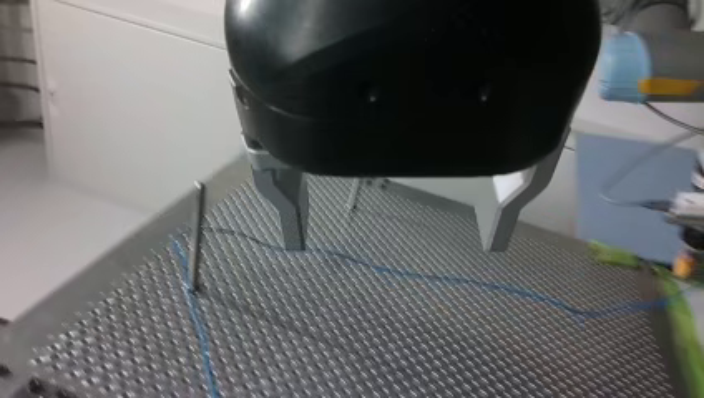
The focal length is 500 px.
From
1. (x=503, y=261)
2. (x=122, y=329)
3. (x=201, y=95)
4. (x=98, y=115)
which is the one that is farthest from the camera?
(x=98, y=115)

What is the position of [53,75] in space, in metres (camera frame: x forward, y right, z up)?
(1.687, -1.014, 0.466)

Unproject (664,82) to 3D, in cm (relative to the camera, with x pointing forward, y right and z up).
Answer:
(55.0, 33.4, 14.4)

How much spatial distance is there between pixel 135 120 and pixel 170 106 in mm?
155

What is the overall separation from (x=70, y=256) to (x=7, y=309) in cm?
26.3

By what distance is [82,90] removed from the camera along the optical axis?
1683 millimetres

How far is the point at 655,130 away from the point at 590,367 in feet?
3.317

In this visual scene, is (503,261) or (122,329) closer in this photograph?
(122,329)

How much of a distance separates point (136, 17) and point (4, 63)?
83.0cm

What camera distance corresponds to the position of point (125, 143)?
1.742 meters

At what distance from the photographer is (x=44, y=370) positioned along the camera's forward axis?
19.73 inches

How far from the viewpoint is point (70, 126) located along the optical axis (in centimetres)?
177.4

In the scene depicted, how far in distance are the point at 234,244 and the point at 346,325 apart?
0.703ft

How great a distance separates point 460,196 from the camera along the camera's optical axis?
1.437 m

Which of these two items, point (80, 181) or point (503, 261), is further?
point (80, 181)

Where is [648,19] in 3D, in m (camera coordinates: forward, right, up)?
(0.606, 0.348, 0.235)

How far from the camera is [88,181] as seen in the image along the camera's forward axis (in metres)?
1.873

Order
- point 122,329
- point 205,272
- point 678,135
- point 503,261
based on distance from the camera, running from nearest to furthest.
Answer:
1. point 122,329
2. point 205,272
3. point 503,261
4. point 678,135

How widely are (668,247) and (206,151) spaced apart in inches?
52.17

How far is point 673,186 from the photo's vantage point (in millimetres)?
1193

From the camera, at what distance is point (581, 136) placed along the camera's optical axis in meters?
1.343

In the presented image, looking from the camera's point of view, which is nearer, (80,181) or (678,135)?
(678,135)

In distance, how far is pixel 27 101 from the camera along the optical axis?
2.038 metres
